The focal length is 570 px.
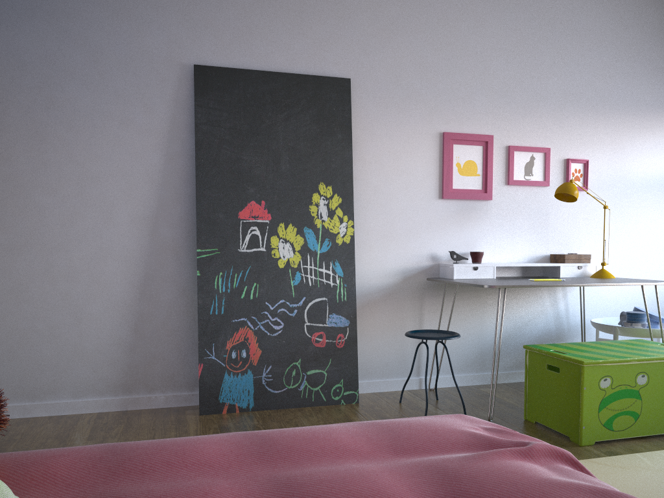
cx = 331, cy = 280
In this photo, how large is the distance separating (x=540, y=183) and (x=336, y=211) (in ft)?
5.07

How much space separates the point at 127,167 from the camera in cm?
329

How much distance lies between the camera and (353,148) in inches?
144

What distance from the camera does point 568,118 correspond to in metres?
4.10

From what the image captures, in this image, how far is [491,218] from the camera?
156 inches

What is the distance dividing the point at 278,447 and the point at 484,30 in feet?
11.3

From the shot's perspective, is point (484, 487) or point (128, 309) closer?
point (484, 487)

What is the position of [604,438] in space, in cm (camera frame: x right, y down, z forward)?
(132, 77, 279)

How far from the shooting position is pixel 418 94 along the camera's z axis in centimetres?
377

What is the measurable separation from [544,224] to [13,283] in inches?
135

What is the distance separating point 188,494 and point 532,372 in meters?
2.44

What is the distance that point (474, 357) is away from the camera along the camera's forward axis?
3992mm

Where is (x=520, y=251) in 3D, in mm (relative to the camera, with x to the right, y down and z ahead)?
(1328, -202, 4049)

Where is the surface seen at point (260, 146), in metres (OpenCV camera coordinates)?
(-0.43, -0.80, 3.42)

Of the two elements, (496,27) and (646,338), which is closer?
(496,27)

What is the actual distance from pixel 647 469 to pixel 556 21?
10.1ft

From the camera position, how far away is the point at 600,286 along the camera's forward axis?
4256 millimetres

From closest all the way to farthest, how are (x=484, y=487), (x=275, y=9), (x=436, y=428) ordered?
(x=484, y=487), (x=436, y=428), (x=275, y=9)

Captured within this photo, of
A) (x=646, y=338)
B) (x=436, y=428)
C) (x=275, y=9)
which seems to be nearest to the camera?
(x=436, y=428)

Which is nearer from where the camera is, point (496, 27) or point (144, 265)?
point (144, 265)

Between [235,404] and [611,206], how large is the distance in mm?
3055

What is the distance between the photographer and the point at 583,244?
4192mm

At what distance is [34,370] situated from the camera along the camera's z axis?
3.21m
